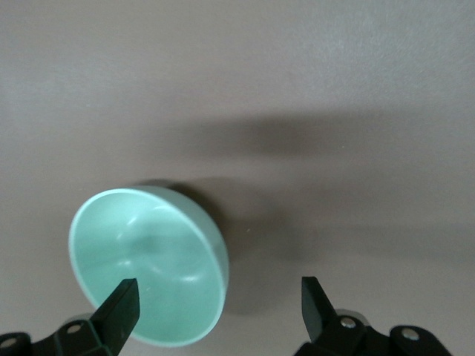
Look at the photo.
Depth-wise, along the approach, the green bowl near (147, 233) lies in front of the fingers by 4.0 in.
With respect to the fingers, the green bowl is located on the left.
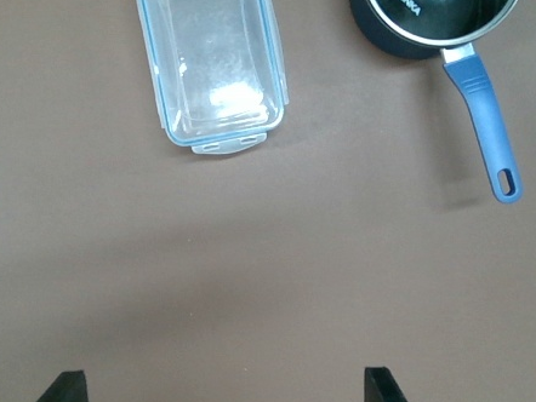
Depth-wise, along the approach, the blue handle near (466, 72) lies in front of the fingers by 13.7 in.
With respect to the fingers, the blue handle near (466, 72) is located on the right.
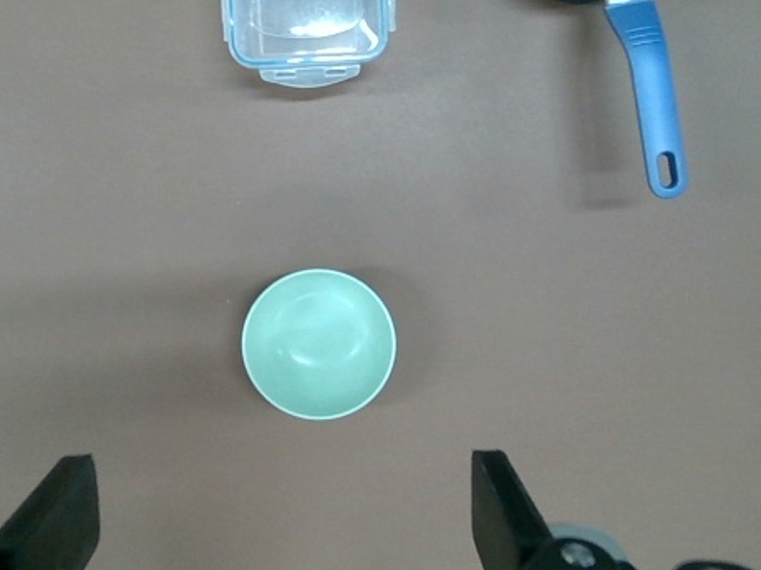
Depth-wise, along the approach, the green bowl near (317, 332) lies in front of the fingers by 17.2 in.
